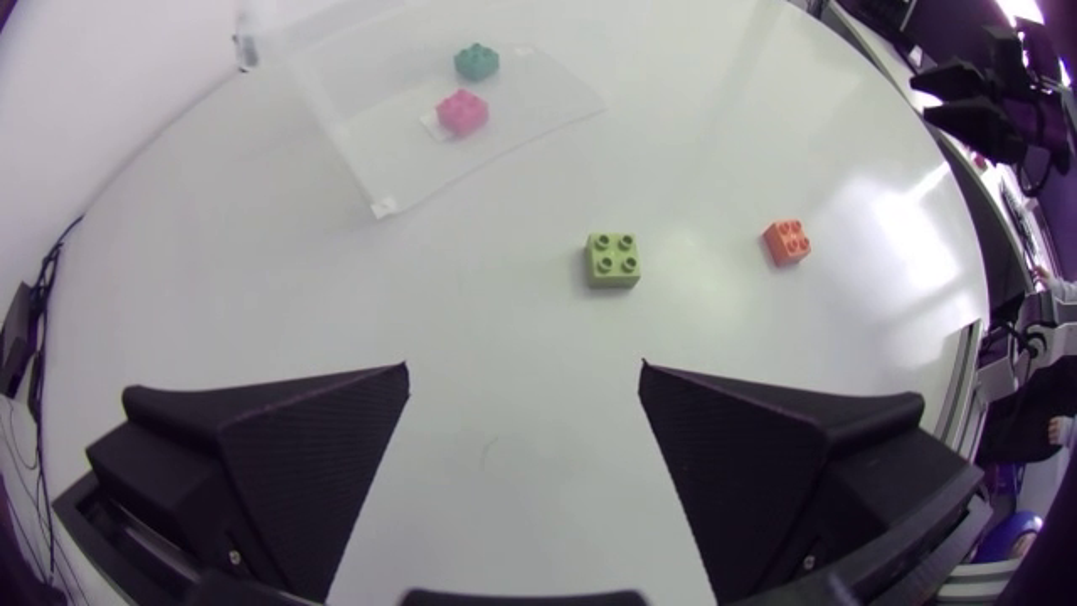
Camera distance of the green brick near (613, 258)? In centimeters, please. 24.0 cm.
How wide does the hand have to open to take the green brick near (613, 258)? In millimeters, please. 34 mm.
